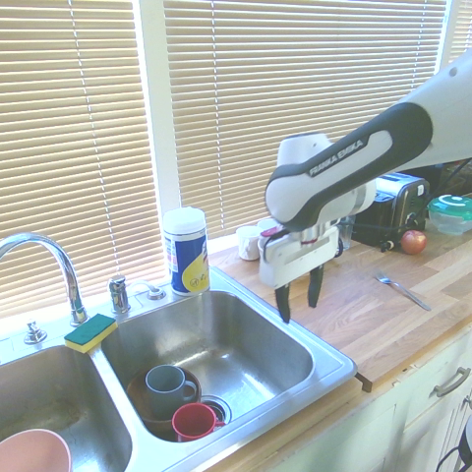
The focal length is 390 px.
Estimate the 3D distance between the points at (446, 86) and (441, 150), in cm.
6.4
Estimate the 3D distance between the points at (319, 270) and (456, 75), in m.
0.449
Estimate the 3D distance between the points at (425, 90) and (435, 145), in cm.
5.8
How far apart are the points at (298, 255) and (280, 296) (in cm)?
8.5
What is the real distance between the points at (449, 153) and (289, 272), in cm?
34.2
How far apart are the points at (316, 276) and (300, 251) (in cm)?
9.4
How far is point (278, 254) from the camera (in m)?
0.664
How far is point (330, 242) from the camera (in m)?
0.762
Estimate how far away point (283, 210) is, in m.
0.547
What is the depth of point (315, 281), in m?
0.776
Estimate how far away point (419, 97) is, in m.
0.407
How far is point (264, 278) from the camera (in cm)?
68.1
